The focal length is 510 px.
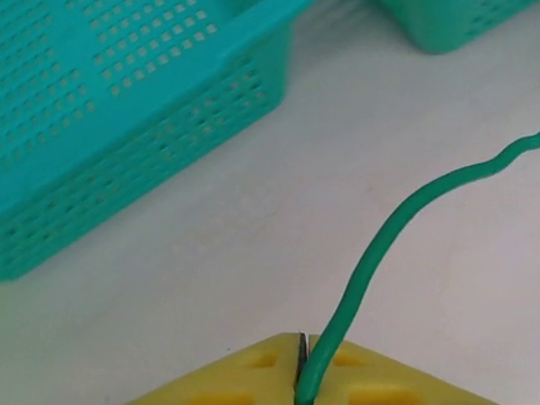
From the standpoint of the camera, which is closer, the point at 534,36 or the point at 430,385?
the point at 430,385

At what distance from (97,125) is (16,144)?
173 mm

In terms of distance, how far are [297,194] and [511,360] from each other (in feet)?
0.406

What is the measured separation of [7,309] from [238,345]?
0.136 meters

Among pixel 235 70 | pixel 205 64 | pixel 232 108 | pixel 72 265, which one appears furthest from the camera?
pixel 72 265

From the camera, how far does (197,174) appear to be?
28.2 centimetres

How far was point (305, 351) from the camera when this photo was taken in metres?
0.085

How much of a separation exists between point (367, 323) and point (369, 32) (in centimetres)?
16.1

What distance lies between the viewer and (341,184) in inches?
10.14

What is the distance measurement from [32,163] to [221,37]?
7.8 cm

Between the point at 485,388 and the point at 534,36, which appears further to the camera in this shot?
the point at 534,36

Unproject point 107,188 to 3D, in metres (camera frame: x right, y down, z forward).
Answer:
(-0.076, -0.007, 0.242)

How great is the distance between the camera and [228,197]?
0.273 meters

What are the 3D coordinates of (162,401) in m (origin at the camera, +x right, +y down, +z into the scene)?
(-0.014, 0.027, 0.070)

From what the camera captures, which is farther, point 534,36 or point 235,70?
point 534,36

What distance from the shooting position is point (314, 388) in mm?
72

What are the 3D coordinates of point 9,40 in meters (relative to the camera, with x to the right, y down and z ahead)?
(-0.181, -0.113, 0.354)

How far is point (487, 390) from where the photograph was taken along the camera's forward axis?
21.0cm

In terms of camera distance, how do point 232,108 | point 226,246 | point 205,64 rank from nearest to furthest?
point 205,64 < point 232,108 < point 226,246

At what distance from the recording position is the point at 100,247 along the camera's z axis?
0.284m

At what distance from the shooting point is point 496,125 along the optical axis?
0.245 metres

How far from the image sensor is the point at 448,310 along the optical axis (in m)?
0.224

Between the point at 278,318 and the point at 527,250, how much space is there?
0.119 meters
